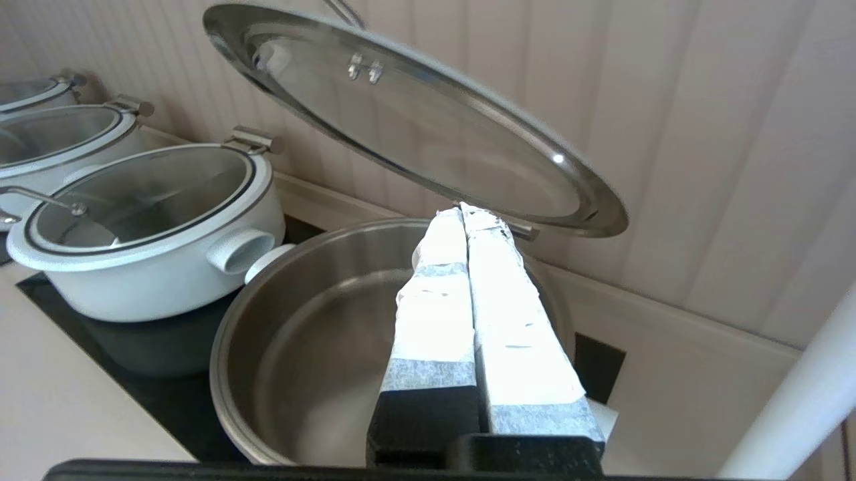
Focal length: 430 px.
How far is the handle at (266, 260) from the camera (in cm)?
49.9
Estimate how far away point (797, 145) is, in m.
0.36
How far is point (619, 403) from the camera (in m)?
0.43
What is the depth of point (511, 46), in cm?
45.5
